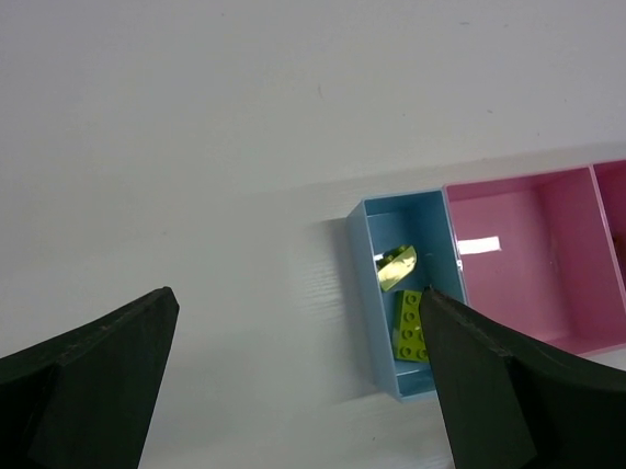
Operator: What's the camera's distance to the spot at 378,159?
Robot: 0.442 m.
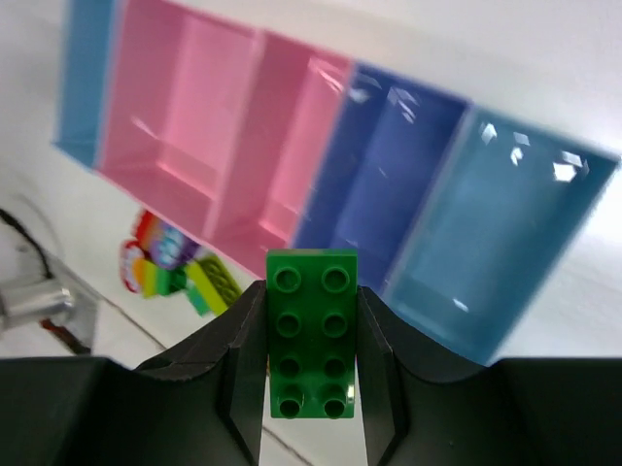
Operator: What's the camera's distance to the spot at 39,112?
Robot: 0.524 m.
